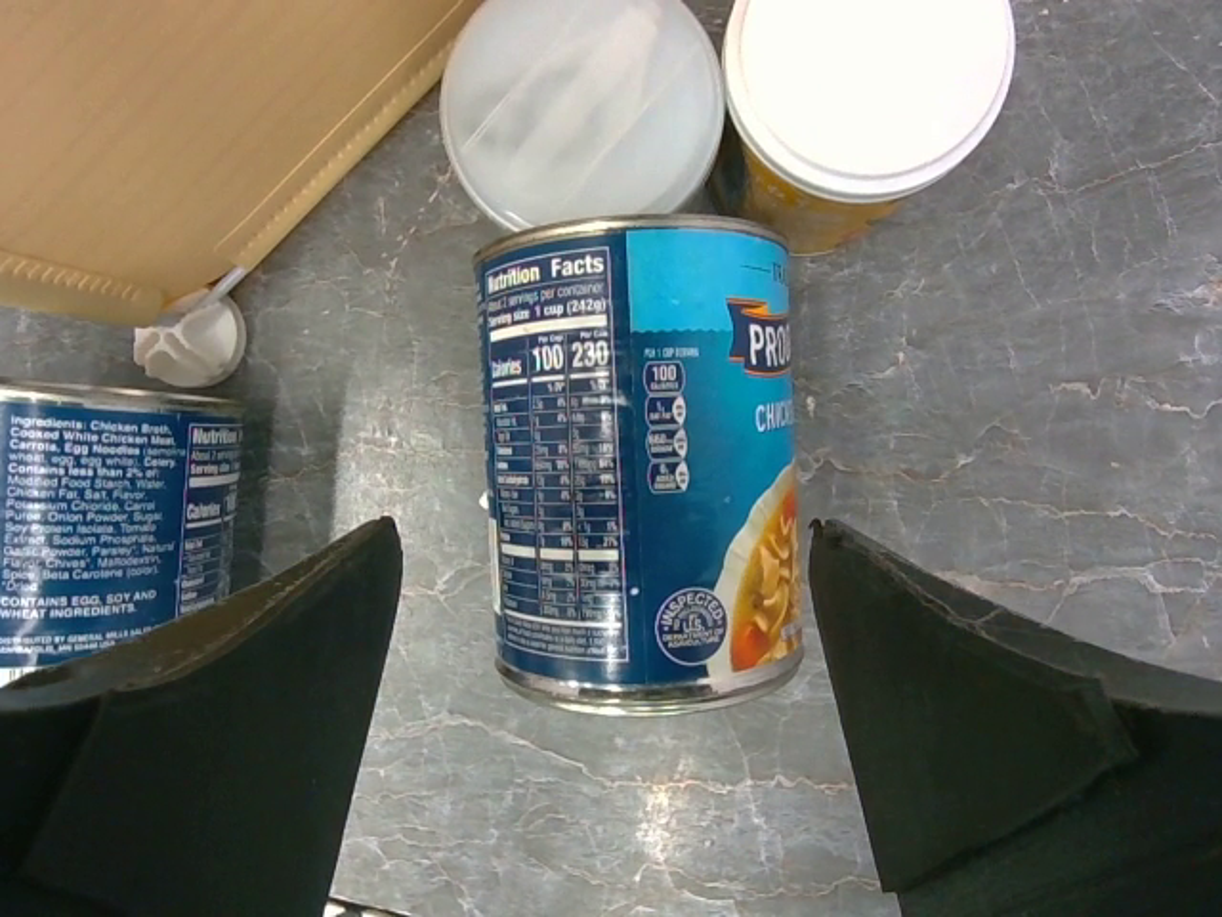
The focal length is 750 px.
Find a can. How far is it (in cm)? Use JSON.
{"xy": [634, 333], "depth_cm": 16.2}
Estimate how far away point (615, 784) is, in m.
0.254
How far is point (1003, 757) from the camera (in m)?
0.077
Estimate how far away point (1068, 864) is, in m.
0.070
